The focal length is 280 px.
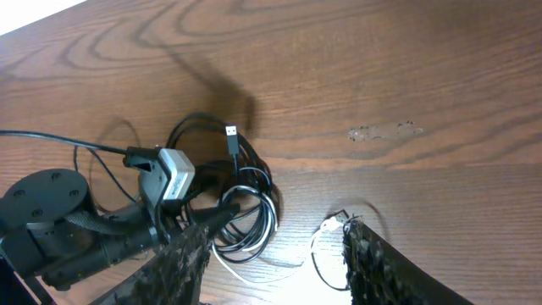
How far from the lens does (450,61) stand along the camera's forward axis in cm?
29.9

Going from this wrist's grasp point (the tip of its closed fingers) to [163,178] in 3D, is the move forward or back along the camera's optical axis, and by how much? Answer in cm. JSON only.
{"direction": "forward", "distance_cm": 18.2}

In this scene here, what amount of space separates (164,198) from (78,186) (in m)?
0.078

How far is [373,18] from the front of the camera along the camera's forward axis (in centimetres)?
32.9

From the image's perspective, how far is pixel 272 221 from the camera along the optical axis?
362mm

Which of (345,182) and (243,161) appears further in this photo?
(243,161)

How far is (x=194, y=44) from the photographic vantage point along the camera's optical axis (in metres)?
0.427

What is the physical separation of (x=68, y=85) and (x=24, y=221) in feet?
1.417

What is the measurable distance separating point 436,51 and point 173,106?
36.9 cm

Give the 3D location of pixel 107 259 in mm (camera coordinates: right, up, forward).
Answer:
(-163, -110, 276)

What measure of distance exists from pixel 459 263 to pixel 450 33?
0.824 ft

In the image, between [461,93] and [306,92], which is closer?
[461,93]

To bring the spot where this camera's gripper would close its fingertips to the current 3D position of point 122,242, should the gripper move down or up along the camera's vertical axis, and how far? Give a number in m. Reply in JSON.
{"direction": "down", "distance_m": 0.060}

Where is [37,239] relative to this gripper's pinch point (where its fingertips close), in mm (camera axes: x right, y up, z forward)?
(-185, -36, 124)

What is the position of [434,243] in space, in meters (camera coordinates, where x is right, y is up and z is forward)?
(0.184, -0.102, 0.303)

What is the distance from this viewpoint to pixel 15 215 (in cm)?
21.2

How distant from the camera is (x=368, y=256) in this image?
0.073 metres

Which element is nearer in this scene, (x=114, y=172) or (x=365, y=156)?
(x=365, y=156)

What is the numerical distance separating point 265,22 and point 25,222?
34.4 cm

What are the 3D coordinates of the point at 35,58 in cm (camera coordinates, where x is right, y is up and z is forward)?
(-49.9, 19.7, 58.2)

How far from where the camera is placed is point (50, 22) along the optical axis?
56.3cm

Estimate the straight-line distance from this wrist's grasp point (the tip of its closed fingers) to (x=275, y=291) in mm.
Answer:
317

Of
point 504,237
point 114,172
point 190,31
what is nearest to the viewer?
point 504,237

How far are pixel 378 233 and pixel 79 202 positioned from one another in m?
0.311

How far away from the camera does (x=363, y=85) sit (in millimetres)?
332

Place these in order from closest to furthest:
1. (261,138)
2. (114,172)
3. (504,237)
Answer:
1. (504,237)
2. (261,138)
3. (114,172)

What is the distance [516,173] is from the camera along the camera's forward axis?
0.907 feet
